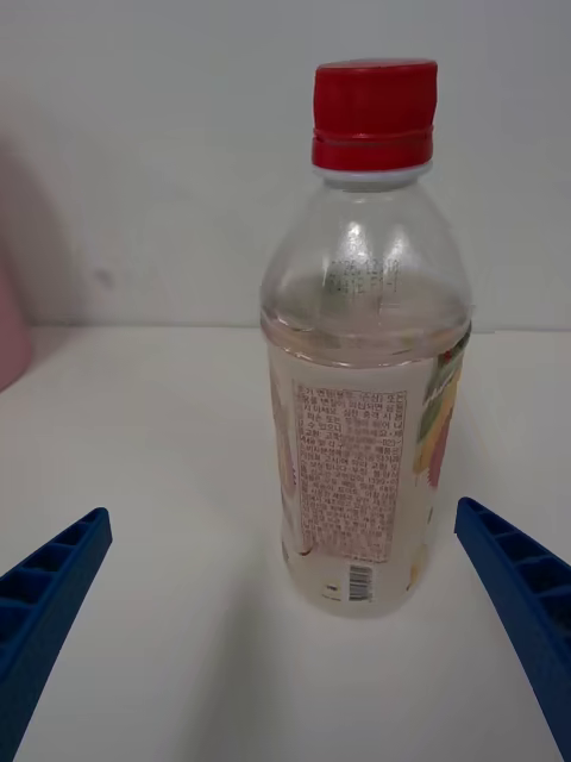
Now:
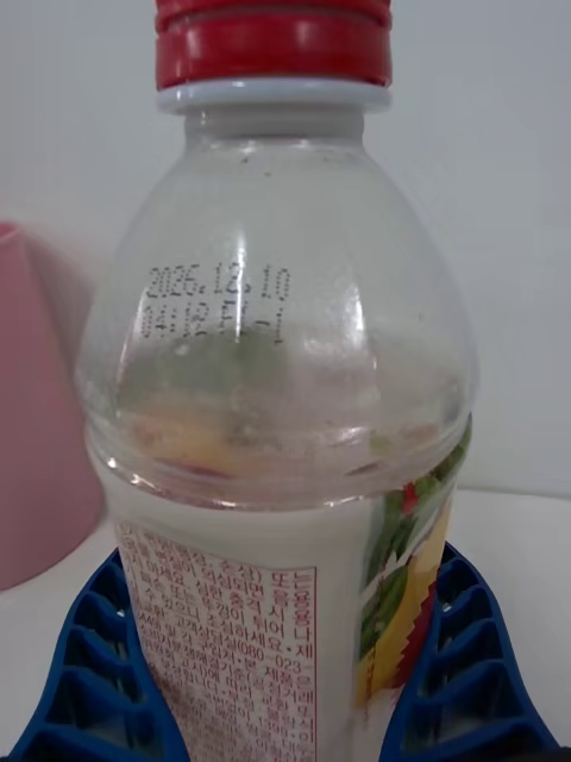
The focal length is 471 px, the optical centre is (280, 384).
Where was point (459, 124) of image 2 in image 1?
out of view
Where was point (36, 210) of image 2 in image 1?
out of view
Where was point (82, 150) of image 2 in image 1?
out of view
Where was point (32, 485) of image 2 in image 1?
out of view
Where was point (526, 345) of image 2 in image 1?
hidden
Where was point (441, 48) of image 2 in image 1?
out of view
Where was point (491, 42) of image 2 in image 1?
out of view
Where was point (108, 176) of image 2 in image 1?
out of view
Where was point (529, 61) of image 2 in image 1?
out of view
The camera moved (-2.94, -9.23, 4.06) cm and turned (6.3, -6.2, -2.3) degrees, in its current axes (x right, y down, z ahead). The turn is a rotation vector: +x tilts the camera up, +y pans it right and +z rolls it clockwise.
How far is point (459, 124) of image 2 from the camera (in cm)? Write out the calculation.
Same point in image 1: out of view, so can't triangulate
Estimated depth ≈ 25.7 cm
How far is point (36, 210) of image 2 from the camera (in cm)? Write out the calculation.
Same point in image 1: out of view, so can't triangulate
Estimated depth ≈ 34.6 cm
